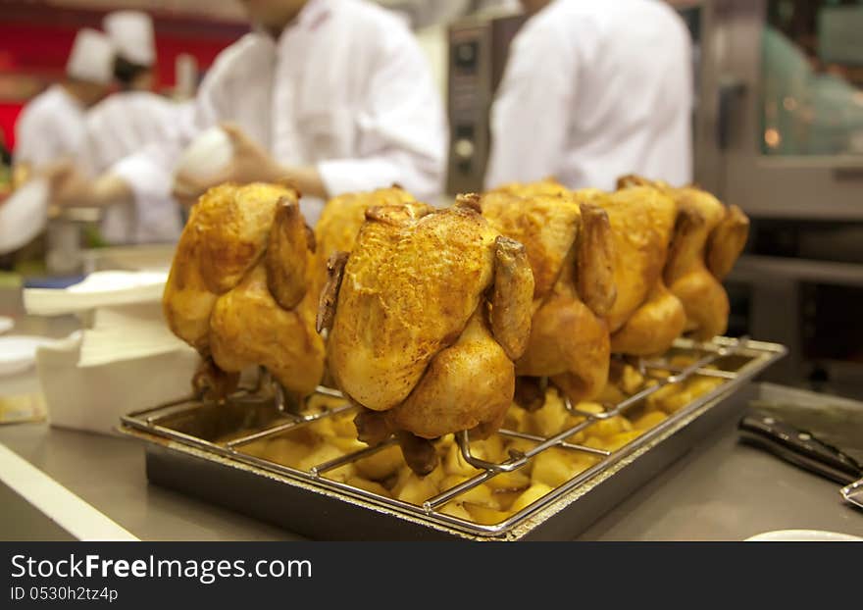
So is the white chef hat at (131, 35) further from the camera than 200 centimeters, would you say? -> yep
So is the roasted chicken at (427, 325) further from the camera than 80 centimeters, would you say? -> yep
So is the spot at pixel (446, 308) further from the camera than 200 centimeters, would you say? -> nope
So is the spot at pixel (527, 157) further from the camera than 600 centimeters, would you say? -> nope
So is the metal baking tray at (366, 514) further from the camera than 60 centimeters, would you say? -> yep
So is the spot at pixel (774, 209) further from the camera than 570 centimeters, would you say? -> nope
